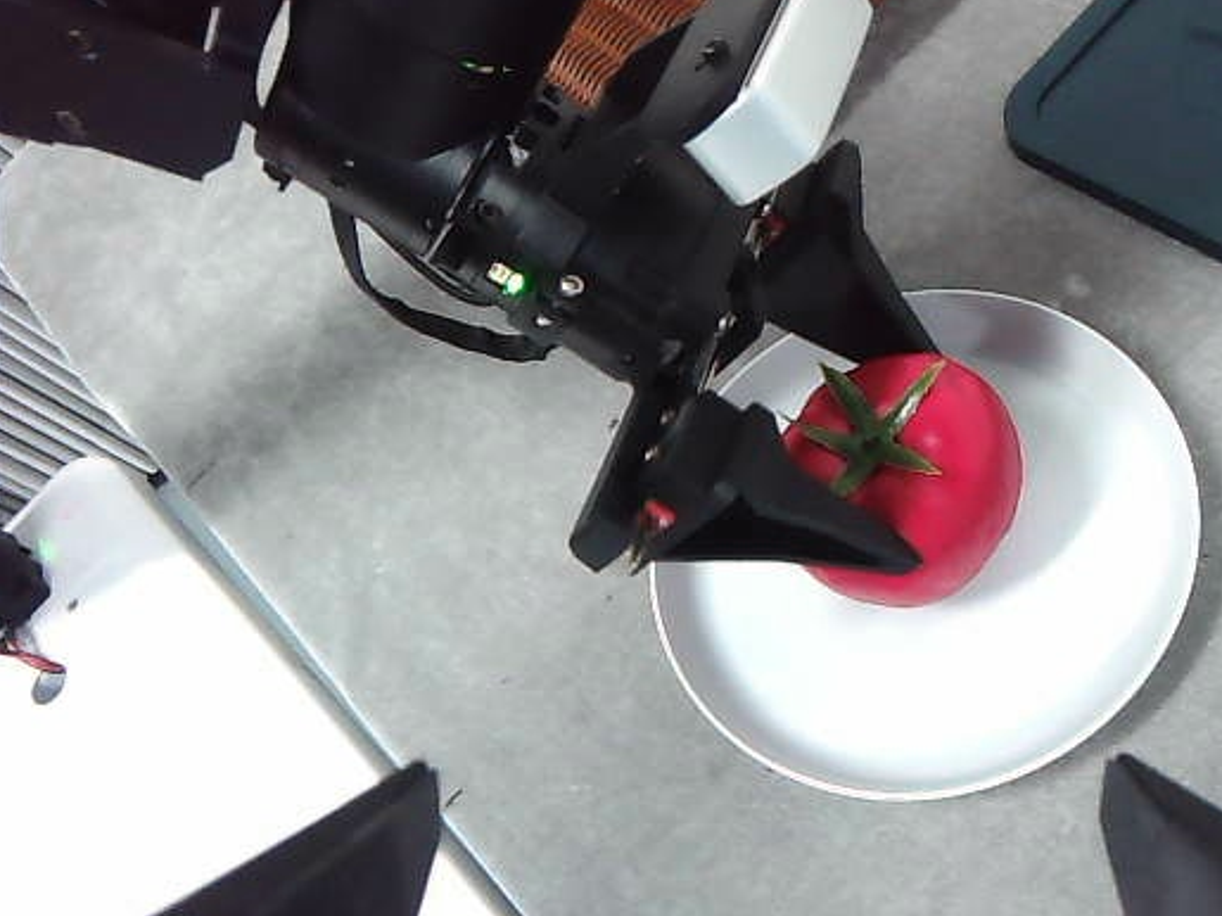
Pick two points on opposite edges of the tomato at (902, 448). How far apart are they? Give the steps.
Real size ≈ 7.7 cm
Opposite edges: (886, 356), (931, 601)
Size in pixels = sqrt((931 - 886)^2 + (601 - 356)^2) = 249 px
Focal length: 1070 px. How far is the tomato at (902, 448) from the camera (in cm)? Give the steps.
Distance from the camera = focal length * real size / size in pixels = 1070 * 7.7 / 249 = 33.1 cm
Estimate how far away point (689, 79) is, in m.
0.22
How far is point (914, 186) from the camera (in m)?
0.44
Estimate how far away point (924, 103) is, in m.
0.45
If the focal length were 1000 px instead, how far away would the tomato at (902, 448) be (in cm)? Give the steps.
Distance from the camera = focal length * real size / size in pixels = 1000 * 7.7 / 249 = 30.9 cm
